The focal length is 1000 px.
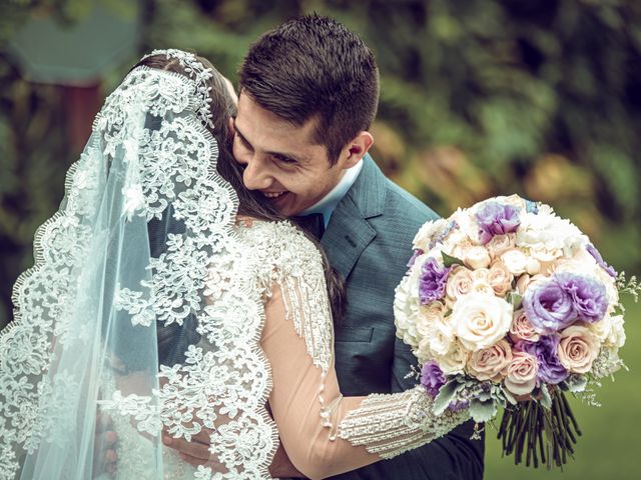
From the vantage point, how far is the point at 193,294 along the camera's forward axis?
2.77 m

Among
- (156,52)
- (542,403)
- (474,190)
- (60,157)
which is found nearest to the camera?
(542,403)

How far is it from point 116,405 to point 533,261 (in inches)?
46.9

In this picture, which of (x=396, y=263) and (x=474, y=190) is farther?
(x=474, y=190)

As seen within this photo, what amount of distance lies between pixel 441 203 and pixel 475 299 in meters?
5.85

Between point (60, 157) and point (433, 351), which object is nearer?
point (433, 351)

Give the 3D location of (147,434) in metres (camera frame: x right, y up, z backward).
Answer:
(-0.47, -0.53, -2.72)

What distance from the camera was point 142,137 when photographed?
2848 millimetres

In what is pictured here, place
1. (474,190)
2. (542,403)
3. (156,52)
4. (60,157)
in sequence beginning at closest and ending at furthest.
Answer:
(542,403) → (156,52) → (60,157) → (474,190)

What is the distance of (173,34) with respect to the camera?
23.3 feet

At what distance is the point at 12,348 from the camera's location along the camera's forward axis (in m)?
2.96

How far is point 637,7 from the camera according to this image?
31.8 ft

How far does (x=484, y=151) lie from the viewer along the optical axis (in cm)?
895

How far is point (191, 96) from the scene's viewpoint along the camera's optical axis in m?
2.94

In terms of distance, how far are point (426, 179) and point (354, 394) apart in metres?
5.40

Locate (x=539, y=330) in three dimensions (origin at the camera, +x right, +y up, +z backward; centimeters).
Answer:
(56, -23, -256)

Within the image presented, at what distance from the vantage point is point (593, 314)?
2.58 meters

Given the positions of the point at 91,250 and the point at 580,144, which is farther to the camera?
the point at 580,144

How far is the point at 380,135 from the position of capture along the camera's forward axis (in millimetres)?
8352

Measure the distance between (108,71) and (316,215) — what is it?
13.6 feet

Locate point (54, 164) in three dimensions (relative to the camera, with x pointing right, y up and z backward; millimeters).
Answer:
(-1903, 541, -7129)

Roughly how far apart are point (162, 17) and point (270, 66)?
4477 mm

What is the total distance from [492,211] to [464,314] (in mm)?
326
